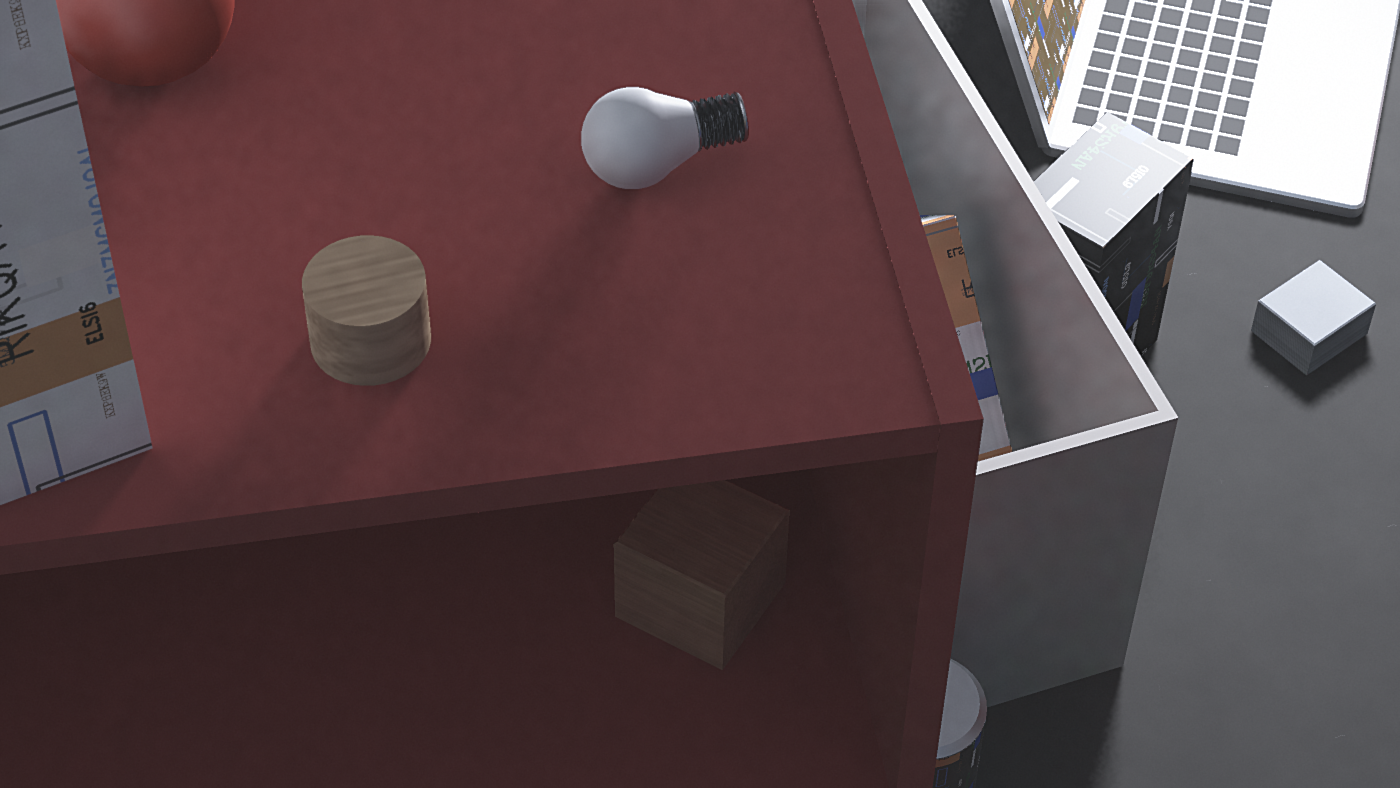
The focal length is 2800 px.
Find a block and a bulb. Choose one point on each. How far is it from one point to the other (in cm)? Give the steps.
Block: at (1313, 317), depth ≈ 172.6 cm
Bulb: at (655, 133), depth ≈ 88.7 cm
Offset in the image plane ≈ 39.3 cm
Depth offset = 172.6 - 88.7 = 83.9 cm
Distance = sqrt(offset in the image plane^2 + depth offset^2) = sqrt(39.3^2 + 83.9^2) = 92.6 cm
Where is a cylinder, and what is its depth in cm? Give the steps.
Position in the image: (367, 310)
Opposite edges: (359, 236), (373, 384)
Size in pixels = sqrt((373 - 359)^2 + (384 - 236)^2) = 149 px
Actual size ≈ 4.6 cm
Depth = focal length * actual size / size in pixels = 2800 * 4.6 / 149 = 86.4 cm
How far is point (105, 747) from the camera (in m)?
1.023
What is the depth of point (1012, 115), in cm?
188.0
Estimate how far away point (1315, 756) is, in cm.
155.3
